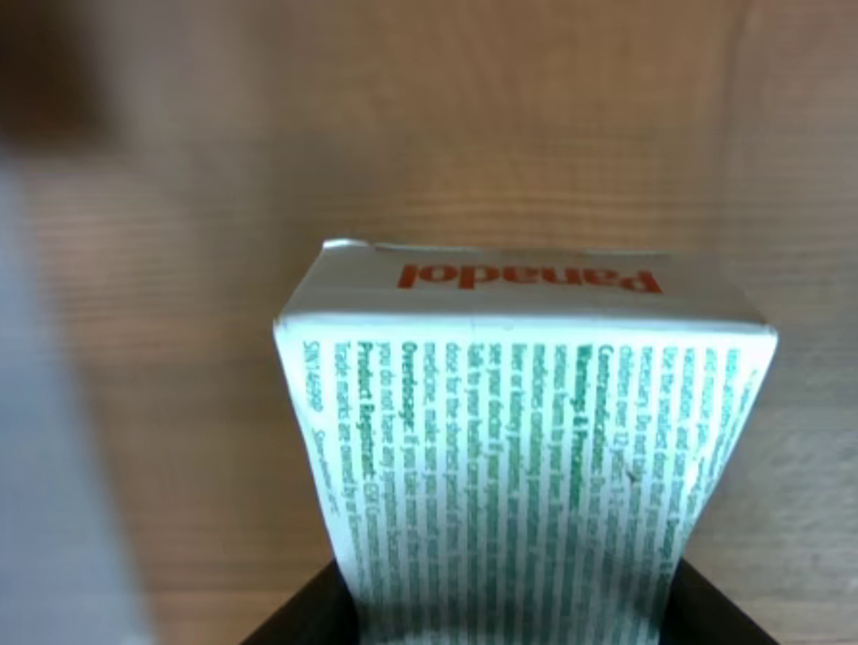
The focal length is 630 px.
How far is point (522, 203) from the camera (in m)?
0.154
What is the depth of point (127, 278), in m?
0.161
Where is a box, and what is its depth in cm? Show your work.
Pixel: (526, 384)
Edge pixels: (311, 463), (716, 479)
Size in pixels = sqrt((716 - 311)**2 + (479 - 463)**2) = 405 px
Physical size ~ 4.4 cm
Depth = focal length * physical size / size in pixels = 630 * 4.4 / 405 = 6.8 cm
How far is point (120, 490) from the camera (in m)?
0.186
